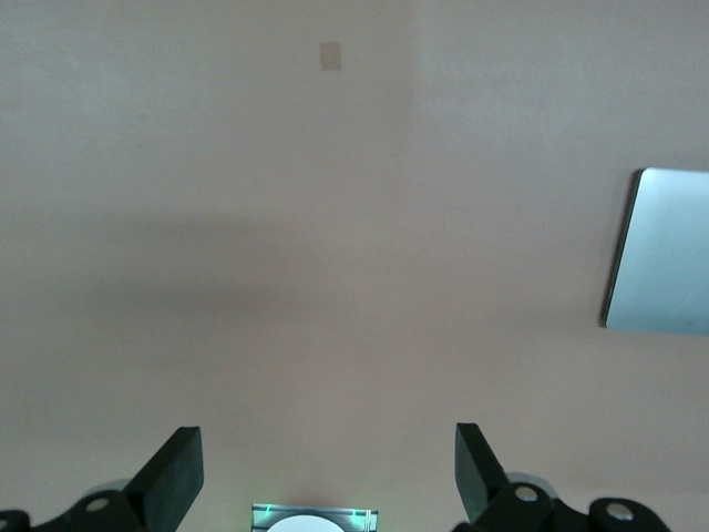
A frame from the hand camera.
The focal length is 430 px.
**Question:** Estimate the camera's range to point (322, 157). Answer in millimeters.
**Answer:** 516mm

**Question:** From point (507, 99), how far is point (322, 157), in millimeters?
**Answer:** 227mm

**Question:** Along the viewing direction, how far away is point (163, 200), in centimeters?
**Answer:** 53.0cm

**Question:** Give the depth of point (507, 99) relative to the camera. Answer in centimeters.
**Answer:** 49.7cm

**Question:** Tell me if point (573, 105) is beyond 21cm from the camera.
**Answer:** Yes

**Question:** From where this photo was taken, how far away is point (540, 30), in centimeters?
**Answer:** 47.7cm

